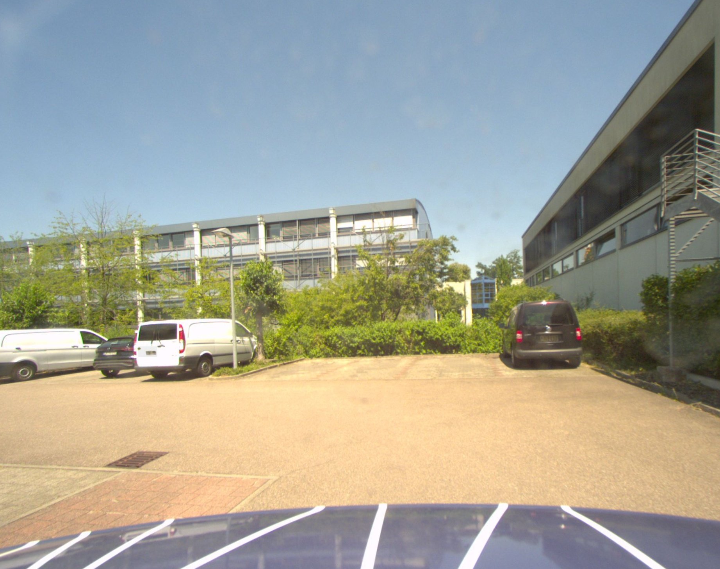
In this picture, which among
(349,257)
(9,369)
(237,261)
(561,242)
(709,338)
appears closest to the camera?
(709,338)

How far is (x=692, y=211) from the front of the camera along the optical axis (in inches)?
229

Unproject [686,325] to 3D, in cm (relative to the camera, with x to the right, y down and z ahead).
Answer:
(558, 69, 567)

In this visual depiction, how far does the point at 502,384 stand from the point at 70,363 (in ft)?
54.0

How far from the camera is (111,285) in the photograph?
24382mm

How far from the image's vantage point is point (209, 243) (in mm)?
31128

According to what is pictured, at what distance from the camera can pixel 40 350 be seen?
14004 millimetres

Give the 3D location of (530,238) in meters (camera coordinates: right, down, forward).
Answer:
(15.72, -4.10, 32.31)

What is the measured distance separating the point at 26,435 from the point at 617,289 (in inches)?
712

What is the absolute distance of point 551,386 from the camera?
24.9 ft

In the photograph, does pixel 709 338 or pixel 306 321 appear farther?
pixel 306 321

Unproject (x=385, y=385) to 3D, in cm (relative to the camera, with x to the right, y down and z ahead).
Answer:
(66, 262, 895)

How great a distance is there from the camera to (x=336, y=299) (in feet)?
52.9

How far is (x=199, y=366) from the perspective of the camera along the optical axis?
11.3m

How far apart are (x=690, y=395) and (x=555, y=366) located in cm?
381

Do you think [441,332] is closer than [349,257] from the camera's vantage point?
Yes

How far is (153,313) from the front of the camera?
2745 centimetres

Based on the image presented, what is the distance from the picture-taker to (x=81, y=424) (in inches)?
276

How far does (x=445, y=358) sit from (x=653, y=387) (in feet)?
24.7

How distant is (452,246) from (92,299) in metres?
26.4

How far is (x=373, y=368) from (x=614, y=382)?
688cm

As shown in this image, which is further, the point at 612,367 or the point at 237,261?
the point at 237,261

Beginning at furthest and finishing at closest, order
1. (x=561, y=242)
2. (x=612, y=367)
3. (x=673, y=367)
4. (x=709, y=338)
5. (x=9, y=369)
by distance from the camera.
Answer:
(x=561, y=242), (x=9, y=369), (x=612, y=367), (x=673, y=367), (x=709, y=338)
